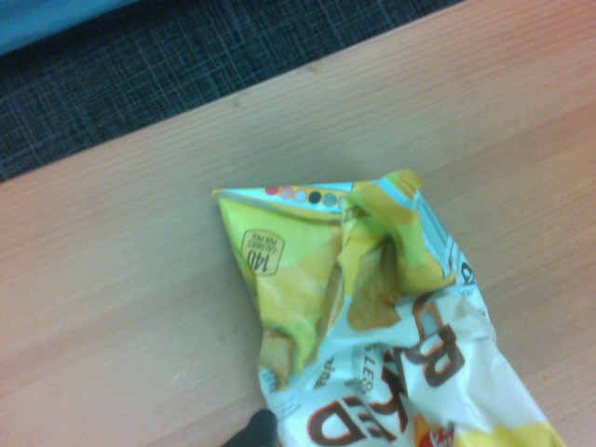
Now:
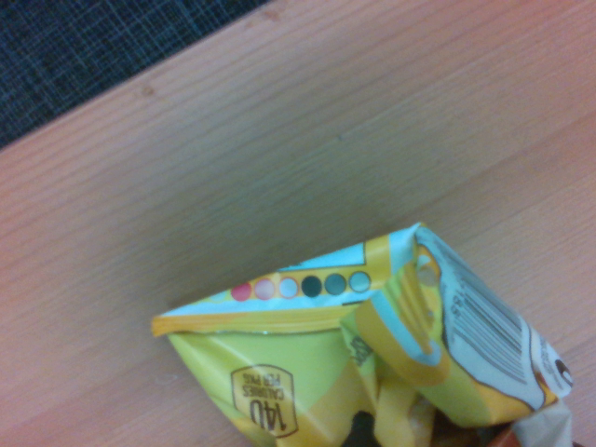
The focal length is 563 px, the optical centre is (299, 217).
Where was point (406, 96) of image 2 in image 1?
[385, 123]
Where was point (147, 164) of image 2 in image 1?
[229, 146]
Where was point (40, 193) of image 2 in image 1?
[163, 156]
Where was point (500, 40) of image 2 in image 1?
[442, 98]
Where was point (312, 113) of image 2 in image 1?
[329, 127]
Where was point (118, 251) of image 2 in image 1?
[204, 196]
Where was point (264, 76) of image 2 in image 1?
[303, 103]
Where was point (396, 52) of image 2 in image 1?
[381, 98]
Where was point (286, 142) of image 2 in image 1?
[312, 142]
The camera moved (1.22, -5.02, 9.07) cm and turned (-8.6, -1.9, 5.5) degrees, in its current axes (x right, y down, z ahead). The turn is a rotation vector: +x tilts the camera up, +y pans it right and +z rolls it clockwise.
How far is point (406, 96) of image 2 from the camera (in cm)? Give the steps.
Match in image 1: (385, 123)
Lens distortion: small
Without the rotation = (385, 123) rotated by (8.6, 1.9, -5.5) degrees = (394, 23)
Disparity in y = 23 - 96 = -73 px
Pixels from centre = 23 - 217 = -194 px
Depth = (focal length × move down - pixels from centre × move ahead) / disparity = (563 × (-5.02) - (-194) × 9.07) / (-73) = (-2826.26 - (-1759.58)) / (-73) = -1066.68 / (-73) = 14.6 cm
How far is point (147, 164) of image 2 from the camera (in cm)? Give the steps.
Match in image 1: (229, 146)
Lens distortion: small
Without the rotation = (229, 146) rotated by (8.6, 1.9, -5.5) degrees = (235, 65)
Disparity in y = 65 - 164 = -99 px
Pixels from centre = 65 - 217 = -152 px
Depth = (focal length × move down - pixels from centre × move ahead) / disparity = (563 × (-5.02) - (-152) × 9.07) / (-99) = (-2826.26 - (-1378.64)) / (-99) = -1447.62 / (-99) = 14.6 cm
